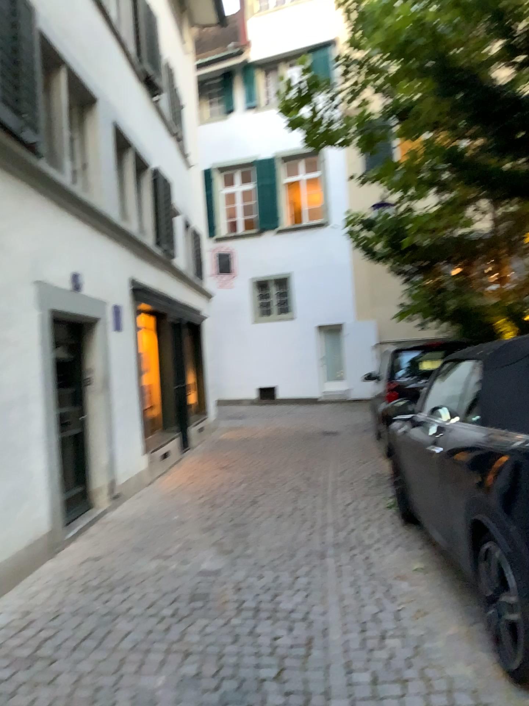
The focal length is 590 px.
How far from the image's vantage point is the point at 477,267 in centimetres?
381

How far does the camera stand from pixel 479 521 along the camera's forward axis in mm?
2566

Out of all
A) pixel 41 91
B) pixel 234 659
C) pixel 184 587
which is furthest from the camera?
pixel 41 91

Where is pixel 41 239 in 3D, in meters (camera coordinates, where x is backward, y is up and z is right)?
(-4.57, 0.82, -1.73)

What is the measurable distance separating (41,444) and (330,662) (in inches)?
105

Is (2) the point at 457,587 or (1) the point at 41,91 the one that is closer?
(2) the point at 457,587

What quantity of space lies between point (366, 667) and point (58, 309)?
3.59 m

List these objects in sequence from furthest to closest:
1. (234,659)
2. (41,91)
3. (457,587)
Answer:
(41,91) > (457,587) > (234,659)

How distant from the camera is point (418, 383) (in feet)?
13.9

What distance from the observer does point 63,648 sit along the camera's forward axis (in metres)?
2.88

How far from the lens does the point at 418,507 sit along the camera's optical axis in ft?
13.3

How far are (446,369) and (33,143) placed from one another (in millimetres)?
3268

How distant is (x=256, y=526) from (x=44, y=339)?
2311 mm

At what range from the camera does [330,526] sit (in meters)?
4.81

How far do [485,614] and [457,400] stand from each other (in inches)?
42.7

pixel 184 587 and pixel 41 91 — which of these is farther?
pixel 41 91

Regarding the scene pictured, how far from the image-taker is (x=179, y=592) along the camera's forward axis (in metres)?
3.56

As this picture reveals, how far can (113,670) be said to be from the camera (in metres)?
2.66

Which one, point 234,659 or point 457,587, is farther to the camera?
point 457,587

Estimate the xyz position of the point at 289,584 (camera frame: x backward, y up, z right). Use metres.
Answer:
(-3.67, -1.50, 0.16)

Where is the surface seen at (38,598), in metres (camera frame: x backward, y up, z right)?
(-3.57, -1.54, -1.37)

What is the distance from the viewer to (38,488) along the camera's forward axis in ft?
14.0

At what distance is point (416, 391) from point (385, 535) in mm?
1146
